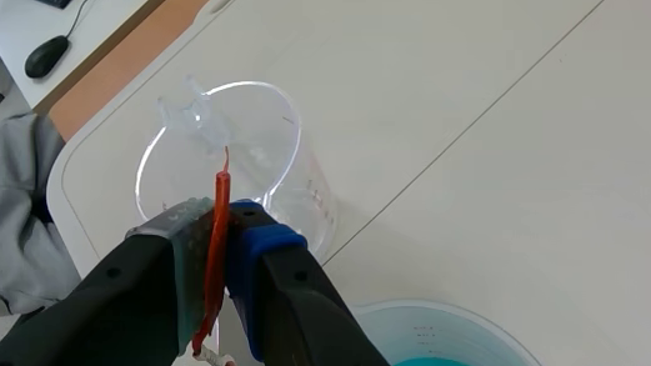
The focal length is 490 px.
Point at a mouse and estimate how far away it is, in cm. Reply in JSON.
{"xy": [46, 54], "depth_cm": 93.8}
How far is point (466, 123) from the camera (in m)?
0.29
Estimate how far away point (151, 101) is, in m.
0.42
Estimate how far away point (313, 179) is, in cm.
25.9
